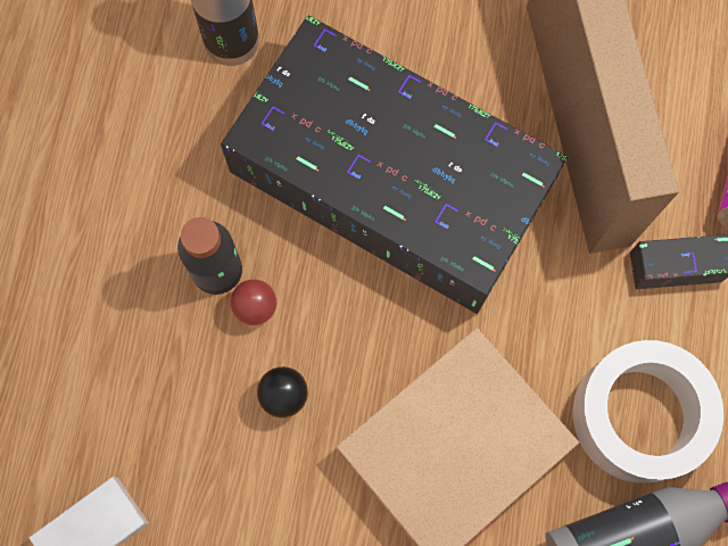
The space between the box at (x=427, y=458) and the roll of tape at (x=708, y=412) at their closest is 7 mm.
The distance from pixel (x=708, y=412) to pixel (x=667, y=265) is 129 mm.
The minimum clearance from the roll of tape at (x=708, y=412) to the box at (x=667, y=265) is 55 mm.
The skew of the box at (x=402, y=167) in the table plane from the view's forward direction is 61 degrees.
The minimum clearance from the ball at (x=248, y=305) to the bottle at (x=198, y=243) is 7 mm.
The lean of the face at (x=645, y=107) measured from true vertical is 90 degrees.
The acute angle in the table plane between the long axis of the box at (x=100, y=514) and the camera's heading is 52 degrees.
